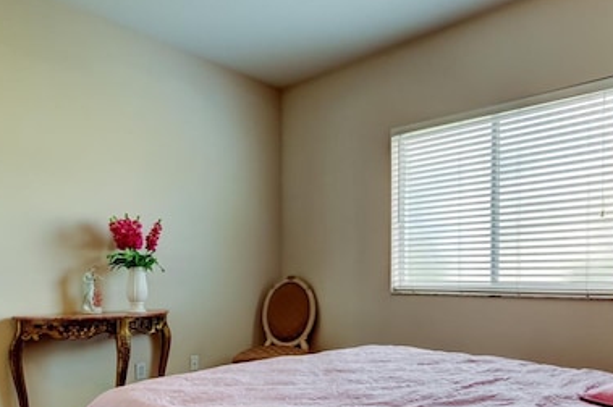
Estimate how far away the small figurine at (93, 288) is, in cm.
301.4
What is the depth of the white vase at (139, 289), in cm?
309.4
